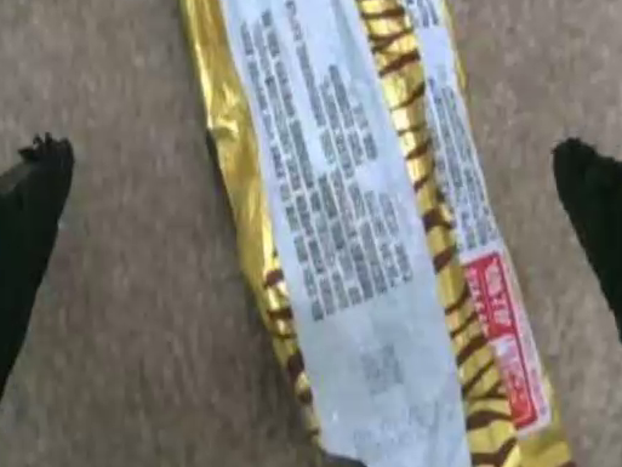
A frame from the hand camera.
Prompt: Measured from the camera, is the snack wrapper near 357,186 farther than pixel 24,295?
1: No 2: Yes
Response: 2: Yes

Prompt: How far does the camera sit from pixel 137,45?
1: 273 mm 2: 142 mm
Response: 2: 142 mm

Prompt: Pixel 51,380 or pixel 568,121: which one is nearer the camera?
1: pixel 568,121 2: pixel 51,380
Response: 2: pixel 51,380

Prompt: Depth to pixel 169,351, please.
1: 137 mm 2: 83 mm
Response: 1: 137 mm

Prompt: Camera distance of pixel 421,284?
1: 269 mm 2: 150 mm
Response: 2: 150 mm

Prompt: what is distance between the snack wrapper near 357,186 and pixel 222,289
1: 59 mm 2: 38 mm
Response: 2: 38 mm

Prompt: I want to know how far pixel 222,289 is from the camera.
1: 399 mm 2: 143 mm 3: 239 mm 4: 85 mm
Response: 2: 143 mm

